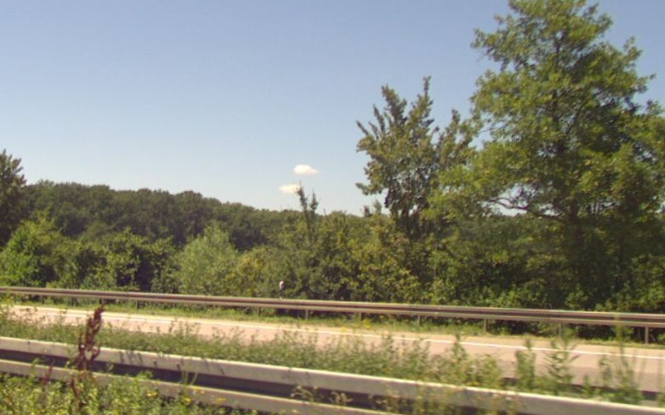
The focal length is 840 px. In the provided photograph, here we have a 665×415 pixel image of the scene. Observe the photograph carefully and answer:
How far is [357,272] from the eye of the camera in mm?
29487

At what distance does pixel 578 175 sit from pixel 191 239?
726 inches

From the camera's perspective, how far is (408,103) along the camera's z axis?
34.0 metres

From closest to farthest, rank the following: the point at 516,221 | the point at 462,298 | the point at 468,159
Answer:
the point at 462,298 → the point at 516,221 → the point at 468,159

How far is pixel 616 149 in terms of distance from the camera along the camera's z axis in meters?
24.7

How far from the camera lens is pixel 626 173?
79.0 ft

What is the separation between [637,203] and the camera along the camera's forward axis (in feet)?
84.6

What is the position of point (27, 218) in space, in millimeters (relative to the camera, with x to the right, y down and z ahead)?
(-16150, 486, 42748)

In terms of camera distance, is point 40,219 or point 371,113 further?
point 40,219

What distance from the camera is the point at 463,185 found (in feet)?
87.3

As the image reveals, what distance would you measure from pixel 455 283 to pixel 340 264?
4010 mm

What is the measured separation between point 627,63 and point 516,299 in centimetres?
810

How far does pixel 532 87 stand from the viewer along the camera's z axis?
2570 centimetres

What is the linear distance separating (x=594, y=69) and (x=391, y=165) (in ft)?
26.8

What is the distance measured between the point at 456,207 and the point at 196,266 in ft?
41.5

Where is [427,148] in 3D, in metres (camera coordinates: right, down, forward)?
(3.28, -2.09, 32.35)

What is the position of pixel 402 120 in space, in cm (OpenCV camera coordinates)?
(246, -318, 3329)

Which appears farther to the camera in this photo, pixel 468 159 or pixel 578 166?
pixel 468 159

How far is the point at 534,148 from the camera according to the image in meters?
25.9

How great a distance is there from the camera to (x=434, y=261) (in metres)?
32.5

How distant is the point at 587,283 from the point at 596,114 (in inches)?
206

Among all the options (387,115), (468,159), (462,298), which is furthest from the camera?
(387,115)

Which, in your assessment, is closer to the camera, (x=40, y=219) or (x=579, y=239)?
(x=579, y=239)
